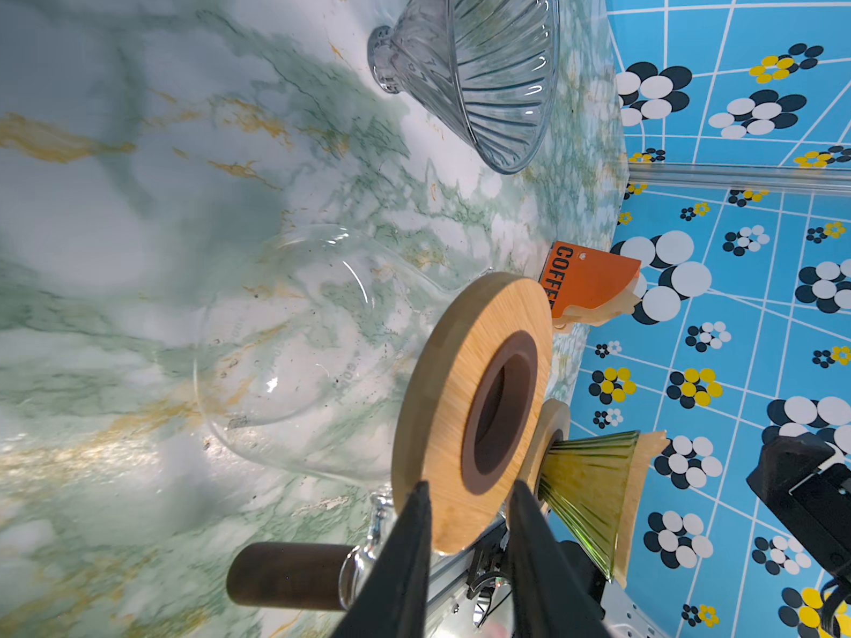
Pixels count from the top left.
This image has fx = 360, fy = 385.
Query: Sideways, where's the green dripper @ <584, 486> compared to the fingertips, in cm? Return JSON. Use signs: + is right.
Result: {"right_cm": 7.9}
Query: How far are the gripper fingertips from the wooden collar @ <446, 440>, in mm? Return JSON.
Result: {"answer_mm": 19}
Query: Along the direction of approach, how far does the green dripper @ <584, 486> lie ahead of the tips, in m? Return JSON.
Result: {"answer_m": 0.099}
